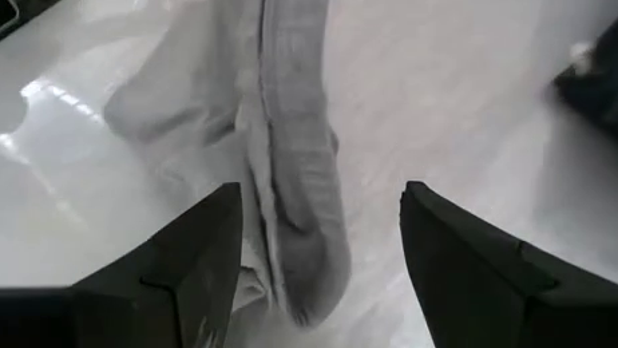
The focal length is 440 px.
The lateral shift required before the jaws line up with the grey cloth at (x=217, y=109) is 1.7 inches left.
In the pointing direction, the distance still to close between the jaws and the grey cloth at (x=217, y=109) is 5.3 inches.
